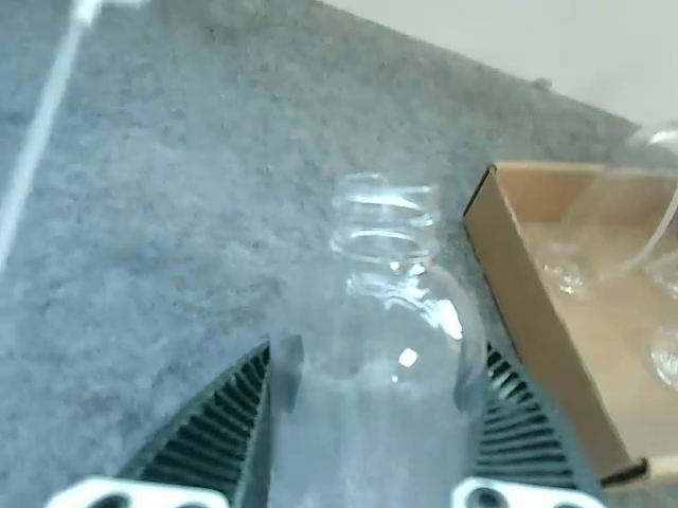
whether the spot at (621, 23) is farther from the viewer than the spot at (162, 182)

yes

Depth-wise, which is further back, the spot at (634, 382) or the spot at (641, 224)?

the spot at (641, 224)

Is the spot at (250, 200) more distant from the camera than 0.6 m?

no

Which is nearer to us in this shot, the spot at (257, 248) or the spot at (496, 124)?

the spot at (257, 248)

Please estimate how far the spot at (162, 182) lies from the spot at (250, 200). Round it.

approx. 0.05 m

